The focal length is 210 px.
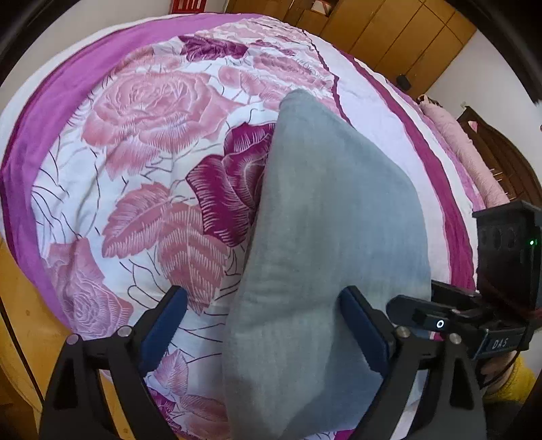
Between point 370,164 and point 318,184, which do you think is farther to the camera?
point 370,164

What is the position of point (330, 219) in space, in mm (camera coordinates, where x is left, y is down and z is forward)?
(-39, -7, 113)

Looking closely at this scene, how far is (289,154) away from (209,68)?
164 mm

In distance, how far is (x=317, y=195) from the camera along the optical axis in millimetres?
112

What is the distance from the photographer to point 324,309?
4.04 inches

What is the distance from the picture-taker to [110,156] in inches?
4.30

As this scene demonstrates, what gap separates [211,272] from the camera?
0.401ft

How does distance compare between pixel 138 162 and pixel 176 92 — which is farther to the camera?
pixel 176 92

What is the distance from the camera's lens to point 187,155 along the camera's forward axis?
130mm

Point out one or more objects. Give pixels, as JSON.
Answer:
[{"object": "dark headboard", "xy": [501, 162]}]

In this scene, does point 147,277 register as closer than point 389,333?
No

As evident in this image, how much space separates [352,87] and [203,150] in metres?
0.395

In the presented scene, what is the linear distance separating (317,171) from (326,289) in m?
0.067

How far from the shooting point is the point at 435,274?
0.175 m

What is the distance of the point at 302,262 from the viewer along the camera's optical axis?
0.102 metres

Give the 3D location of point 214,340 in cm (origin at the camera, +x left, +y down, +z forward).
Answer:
(2.9, 6.7, 11.5)

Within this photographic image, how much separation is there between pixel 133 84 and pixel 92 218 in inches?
5.17

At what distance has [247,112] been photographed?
165 mm
